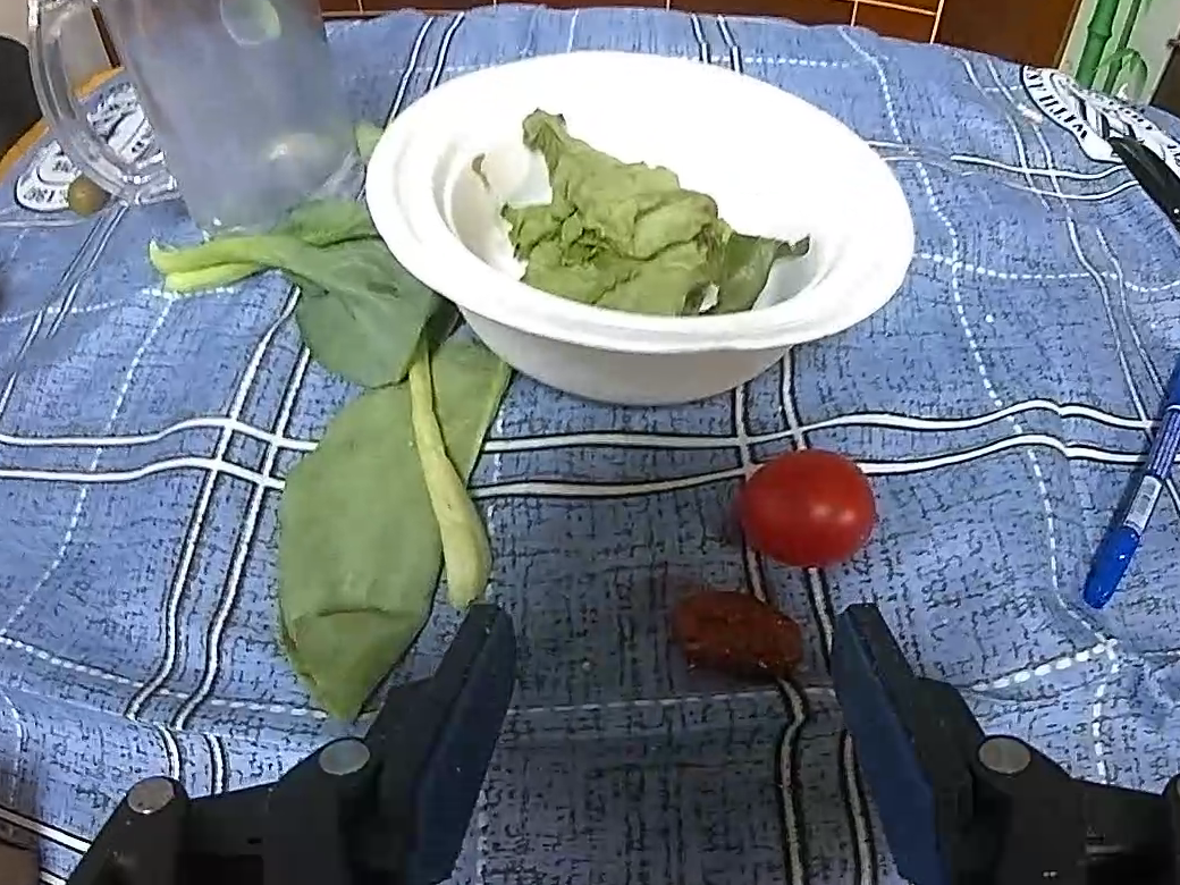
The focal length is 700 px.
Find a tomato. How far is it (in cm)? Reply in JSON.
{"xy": [807, 507], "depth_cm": 16.1}
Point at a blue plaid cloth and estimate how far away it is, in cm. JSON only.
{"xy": [963, 150], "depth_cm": 28.8}
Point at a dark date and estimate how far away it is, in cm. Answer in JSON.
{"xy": [736, 634], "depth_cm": 15.3}
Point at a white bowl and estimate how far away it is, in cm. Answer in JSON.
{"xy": [827, 173], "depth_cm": 20.7}
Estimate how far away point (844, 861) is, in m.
0.133
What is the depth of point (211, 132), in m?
0.195
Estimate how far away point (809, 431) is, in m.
0.197
